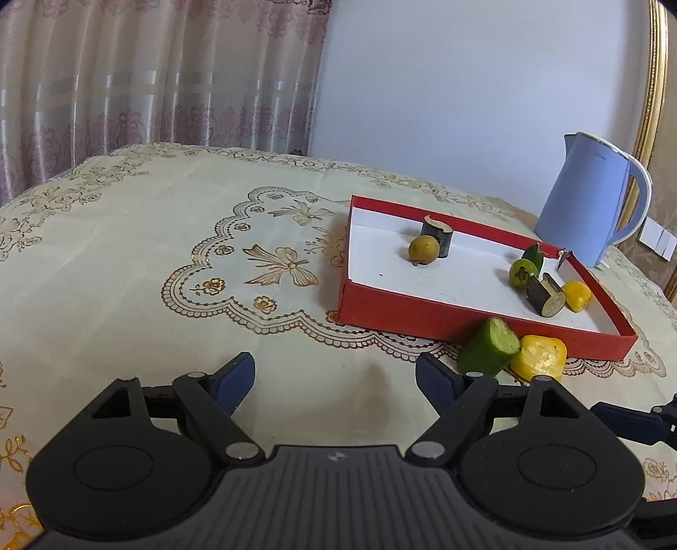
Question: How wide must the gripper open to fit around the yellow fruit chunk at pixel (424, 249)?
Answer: 0.031 m.

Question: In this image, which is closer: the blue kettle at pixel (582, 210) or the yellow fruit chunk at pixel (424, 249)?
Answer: The yellow fruit chunk.

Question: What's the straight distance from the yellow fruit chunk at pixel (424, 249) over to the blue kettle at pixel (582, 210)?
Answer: 0.380 m.

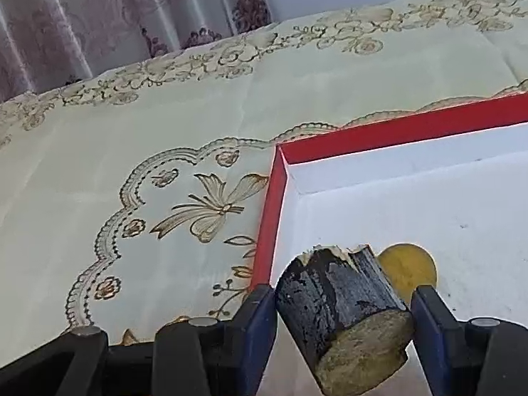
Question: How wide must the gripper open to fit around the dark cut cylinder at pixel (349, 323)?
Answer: 0.029 m.

